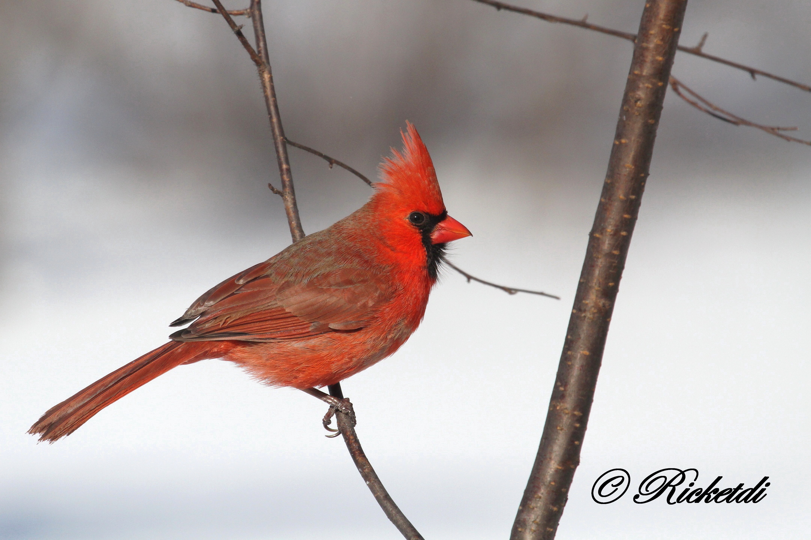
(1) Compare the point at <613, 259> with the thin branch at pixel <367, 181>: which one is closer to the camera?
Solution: The point at <613, 259>
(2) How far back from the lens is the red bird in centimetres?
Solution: Approximately 48.4 cm
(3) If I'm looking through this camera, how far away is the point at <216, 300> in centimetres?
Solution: Approximately 48.6 cm
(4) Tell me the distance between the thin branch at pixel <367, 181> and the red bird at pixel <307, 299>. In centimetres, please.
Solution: Approximately 6.2 cm
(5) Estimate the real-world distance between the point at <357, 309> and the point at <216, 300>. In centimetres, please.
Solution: Approximately 6.4 cm
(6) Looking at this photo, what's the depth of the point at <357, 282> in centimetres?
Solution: Approximately 48.6 cm
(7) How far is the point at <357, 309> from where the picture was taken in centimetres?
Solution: Approximately 47.5 cm
